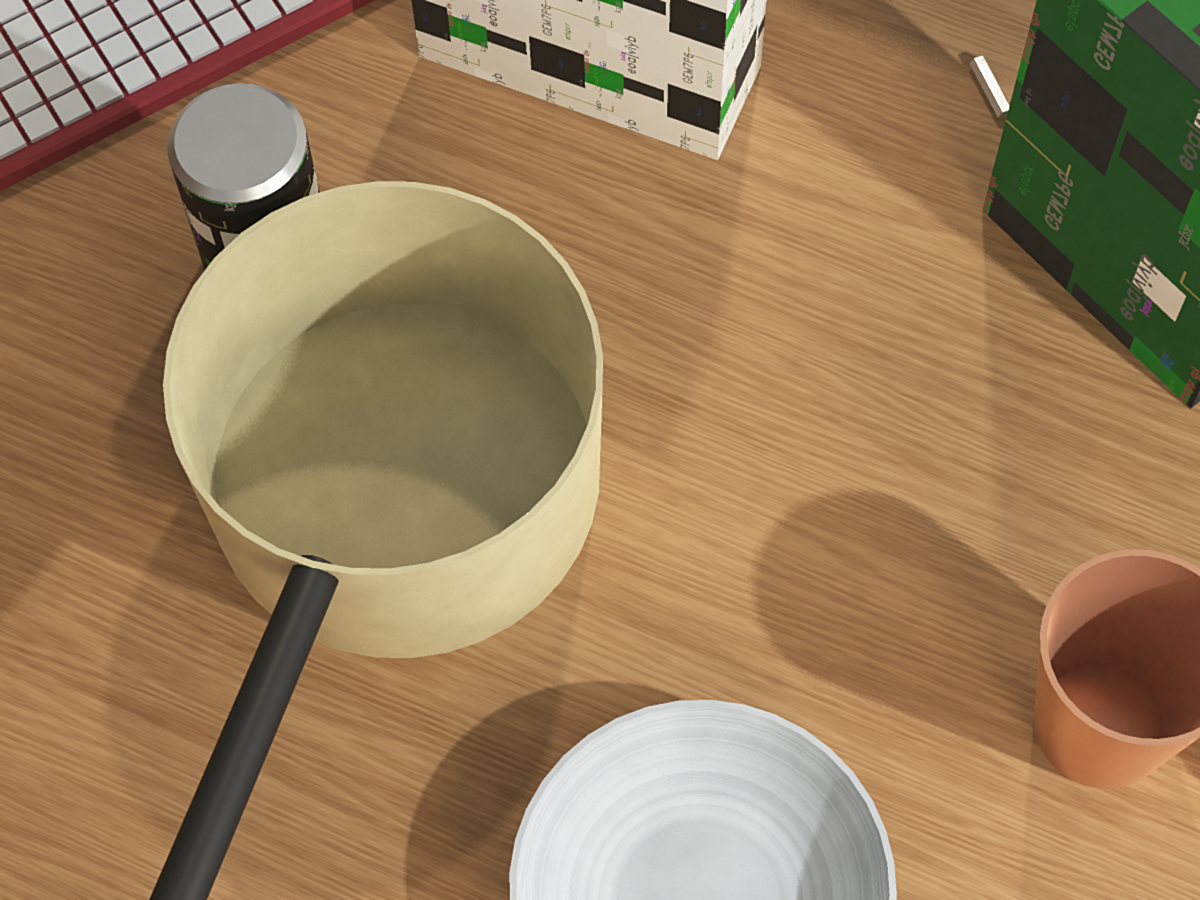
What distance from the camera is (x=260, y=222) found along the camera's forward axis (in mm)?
1140

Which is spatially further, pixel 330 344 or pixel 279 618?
pixel 330 344

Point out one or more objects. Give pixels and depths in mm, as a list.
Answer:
- pot [377,445]: 1214 mm

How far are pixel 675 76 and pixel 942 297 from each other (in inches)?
6.98

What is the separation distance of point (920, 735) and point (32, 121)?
22.03 inches

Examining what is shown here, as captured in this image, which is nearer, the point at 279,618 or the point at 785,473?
the point at 279,618

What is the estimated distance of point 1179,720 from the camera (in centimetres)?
112.4

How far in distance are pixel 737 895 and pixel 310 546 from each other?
0.268 meters

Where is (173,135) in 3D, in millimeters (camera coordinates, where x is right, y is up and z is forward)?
(-202, 149, 1153)

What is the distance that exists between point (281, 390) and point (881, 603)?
0.318 m

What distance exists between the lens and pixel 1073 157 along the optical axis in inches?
45.67

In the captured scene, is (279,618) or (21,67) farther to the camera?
(21,67)

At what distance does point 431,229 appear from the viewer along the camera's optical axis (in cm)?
117.9

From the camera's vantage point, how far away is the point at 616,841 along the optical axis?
112.7 cm

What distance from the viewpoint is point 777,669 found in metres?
1.166

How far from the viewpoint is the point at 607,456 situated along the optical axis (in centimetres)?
121.4

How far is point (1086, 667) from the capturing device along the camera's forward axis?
116.1 centimetres

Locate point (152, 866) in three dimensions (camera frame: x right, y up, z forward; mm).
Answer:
(-207, -193, 1129)
